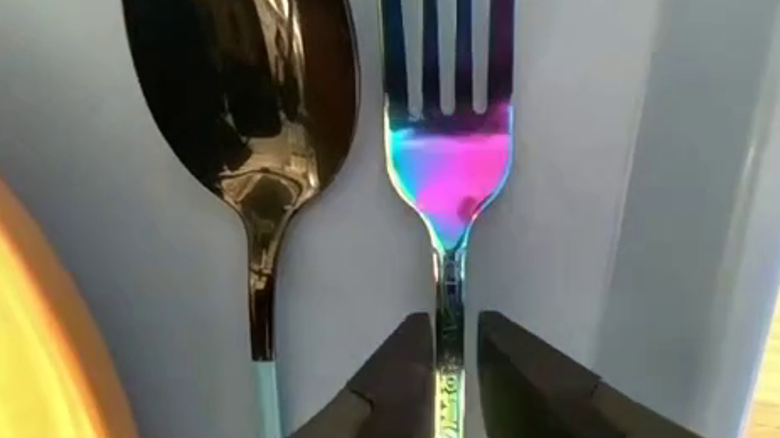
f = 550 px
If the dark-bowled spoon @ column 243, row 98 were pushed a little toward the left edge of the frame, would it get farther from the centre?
Yes

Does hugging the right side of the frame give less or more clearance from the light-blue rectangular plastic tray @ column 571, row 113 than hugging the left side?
Less

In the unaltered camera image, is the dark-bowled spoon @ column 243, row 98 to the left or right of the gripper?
Left

